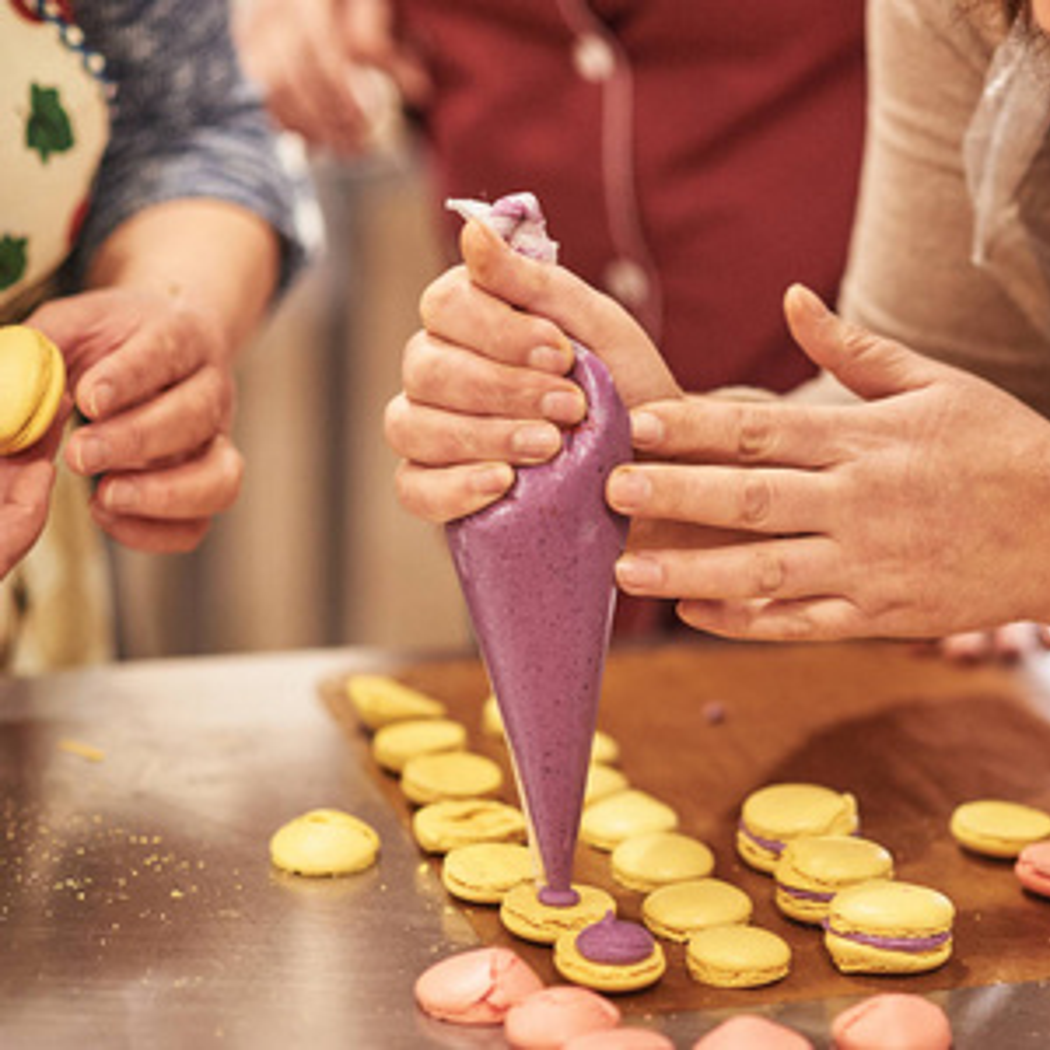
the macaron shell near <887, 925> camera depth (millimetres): 982
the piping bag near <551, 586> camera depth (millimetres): 974
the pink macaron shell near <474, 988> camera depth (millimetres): 944
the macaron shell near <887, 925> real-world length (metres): 0.05
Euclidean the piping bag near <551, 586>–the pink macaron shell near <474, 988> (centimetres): 14
